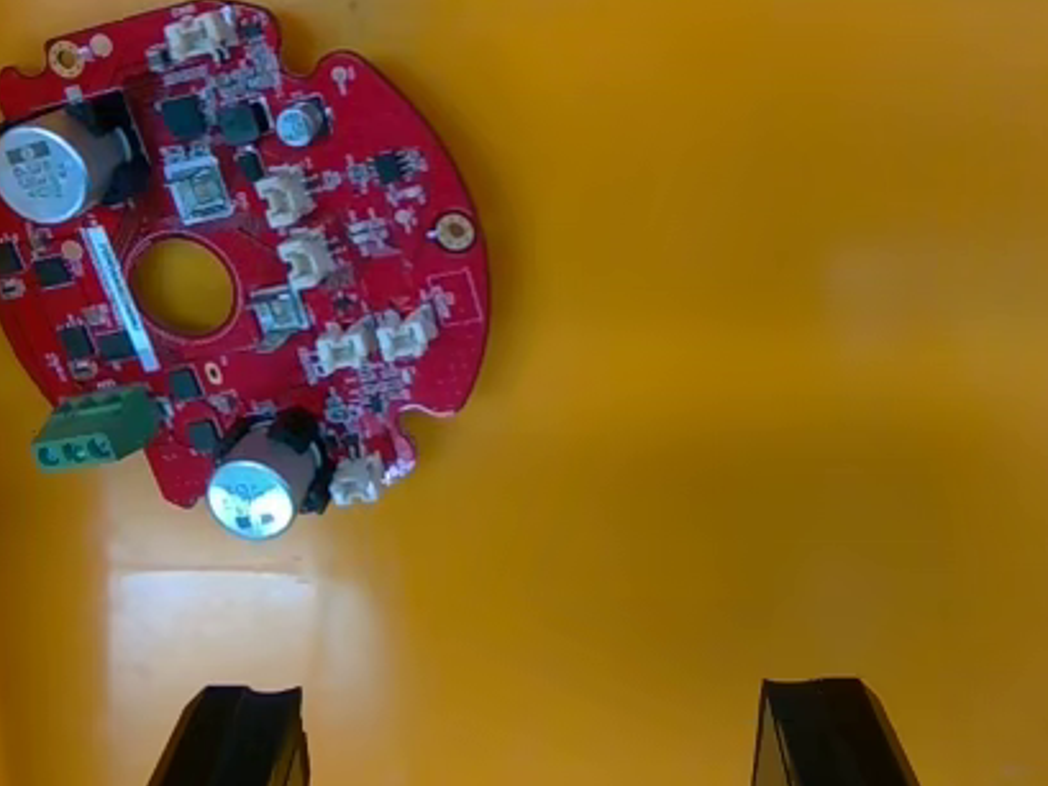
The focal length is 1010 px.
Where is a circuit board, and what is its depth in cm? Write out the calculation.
Pixel: (357, 272)
Endpoints: (227, 3), (234, 435)
Size in pixels = √((234 - 227)² + (435 - 3)²) = 432 px
Actual size ≈ 7.6 cm
Distance from the camera = focal length × actual size / size in pixels = 1010 × 7.6 / 432 = 17.8 cm
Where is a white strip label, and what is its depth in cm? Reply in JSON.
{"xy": [108, 272], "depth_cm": 17.5}
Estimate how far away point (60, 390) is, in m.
0.185
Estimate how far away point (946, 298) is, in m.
0.192
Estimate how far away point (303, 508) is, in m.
0.176
